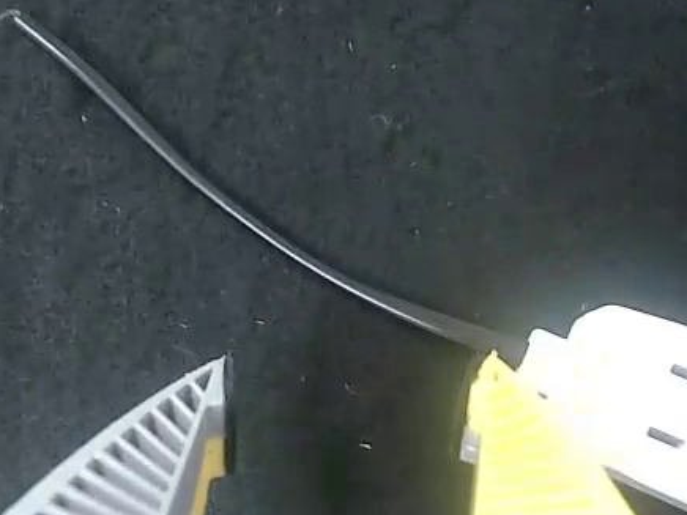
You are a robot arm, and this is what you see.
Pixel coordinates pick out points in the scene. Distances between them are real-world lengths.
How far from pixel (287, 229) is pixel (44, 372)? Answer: approx 2.3 in
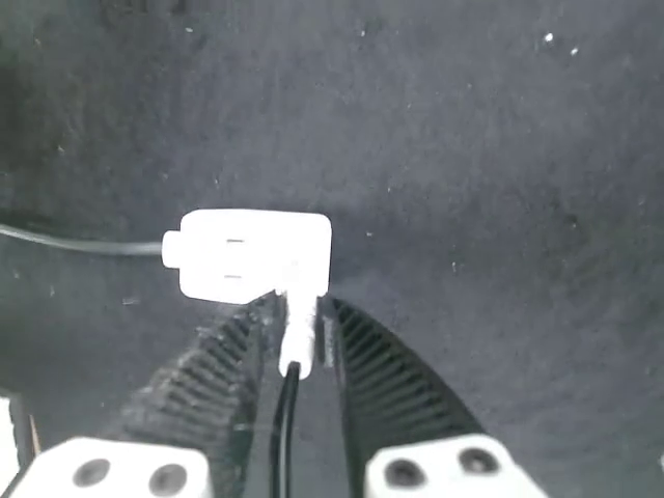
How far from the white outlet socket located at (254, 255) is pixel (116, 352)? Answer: approx 3.2 in
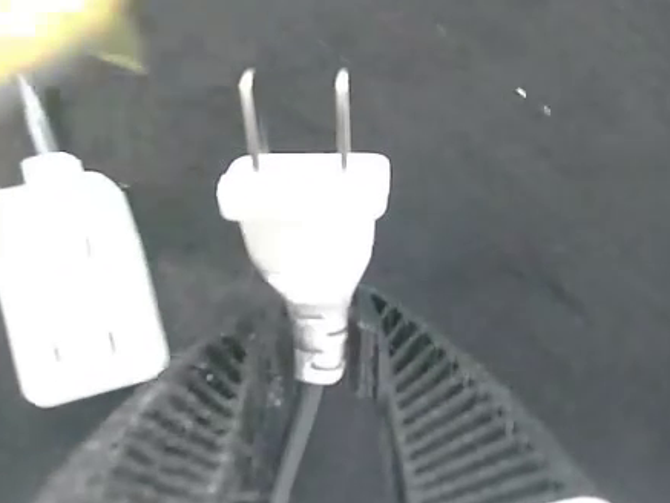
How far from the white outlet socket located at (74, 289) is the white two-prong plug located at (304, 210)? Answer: approx 3.2 in
